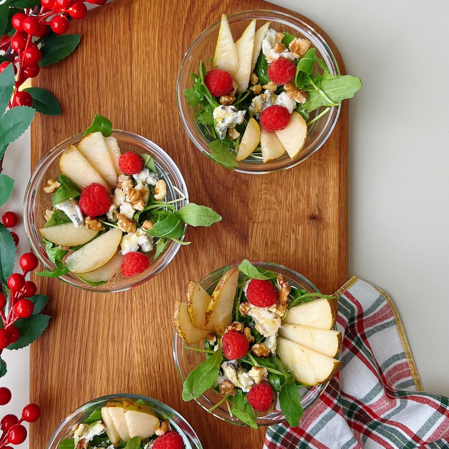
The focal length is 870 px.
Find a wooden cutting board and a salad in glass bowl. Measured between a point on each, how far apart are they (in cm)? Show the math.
Wooden cutting board: pixel (247, 212), depth ≈ 66.0 cm
Salad in glass bowl: pixel (256, 343), depth ≈ 62.7 cm
Gap in the image plane ≈ 9.6 cm
Depth gap = 66.0 - 62.7 = 3.3 cm
Total distance = √(gap in the image plane² + depth gap²) = √(9.6² + 3.3²) = 10.2 cm
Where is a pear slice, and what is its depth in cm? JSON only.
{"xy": [244, 57], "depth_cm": 63.5}
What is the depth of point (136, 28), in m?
0.66
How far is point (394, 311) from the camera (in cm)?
68.3
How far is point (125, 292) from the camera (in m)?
0.67
